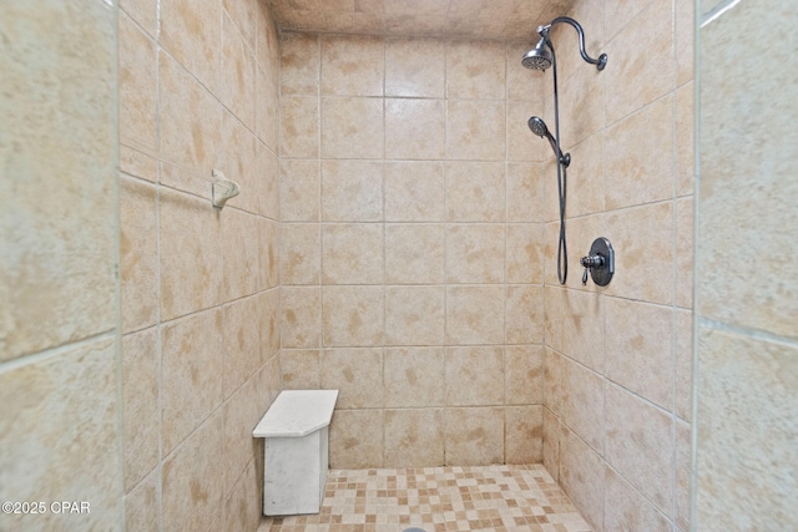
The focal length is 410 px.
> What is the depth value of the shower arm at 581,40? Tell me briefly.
About 5.0 feet from the camera.
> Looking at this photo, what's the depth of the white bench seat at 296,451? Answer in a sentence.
I'd say 5.3 feet.
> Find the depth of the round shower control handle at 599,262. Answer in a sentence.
It's 4.9 feet away.
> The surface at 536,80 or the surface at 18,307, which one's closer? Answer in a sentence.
The surface at 18,307 sits closer.
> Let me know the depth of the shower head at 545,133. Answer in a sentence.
The depth is 5.7 feet.
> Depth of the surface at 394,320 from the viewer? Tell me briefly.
Maybe 6.4 feet.
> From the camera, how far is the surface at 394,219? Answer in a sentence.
It's 6.4 feet away.
